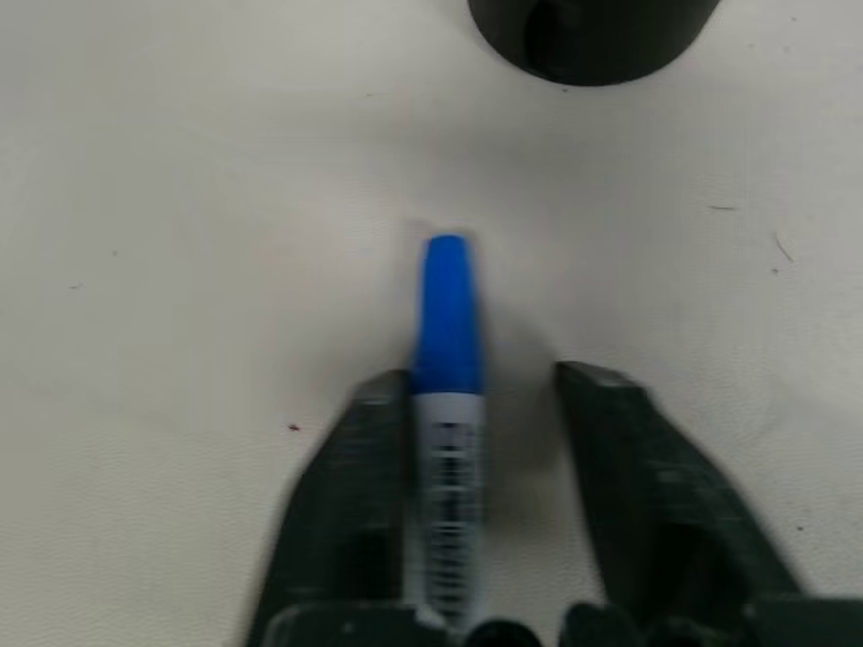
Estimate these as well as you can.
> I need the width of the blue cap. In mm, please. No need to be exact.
10mm
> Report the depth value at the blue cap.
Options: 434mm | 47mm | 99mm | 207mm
99mm
